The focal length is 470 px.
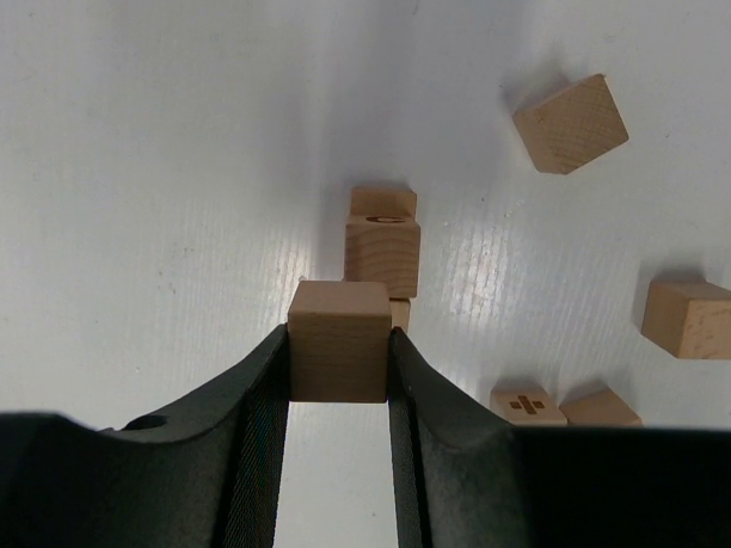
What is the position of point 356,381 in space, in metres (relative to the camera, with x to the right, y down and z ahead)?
(-0.003, 0.032, 0.140)

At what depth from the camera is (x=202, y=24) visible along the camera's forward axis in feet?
0.67

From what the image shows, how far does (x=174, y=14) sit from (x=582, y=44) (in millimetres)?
181

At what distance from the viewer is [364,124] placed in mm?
216

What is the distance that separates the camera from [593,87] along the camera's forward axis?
186 millimetres

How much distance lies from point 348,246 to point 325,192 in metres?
0.05

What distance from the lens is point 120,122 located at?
215 mm

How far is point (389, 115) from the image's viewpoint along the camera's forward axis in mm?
215

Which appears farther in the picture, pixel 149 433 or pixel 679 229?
pixel 679 229

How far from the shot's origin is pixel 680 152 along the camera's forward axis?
0.22 metres

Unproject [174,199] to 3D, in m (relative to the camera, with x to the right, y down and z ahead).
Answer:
(-0.092, -0.036, 0.224)

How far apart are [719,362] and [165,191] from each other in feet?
0.98

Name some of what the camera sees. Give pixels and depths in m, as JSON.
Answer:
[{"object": "tan wood block", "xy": [338, 343], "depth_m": 0.137}]

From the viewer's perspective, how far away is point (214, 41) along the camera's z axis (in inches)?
8.11

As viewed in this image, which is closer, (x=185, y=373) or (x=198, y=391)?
(x=198, y=391)

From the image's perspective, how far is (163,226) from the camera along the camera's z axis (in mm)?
227

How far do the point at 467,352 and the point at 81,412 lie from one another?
0.703 feet

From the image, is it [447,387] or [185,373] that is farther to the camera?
[185,373]
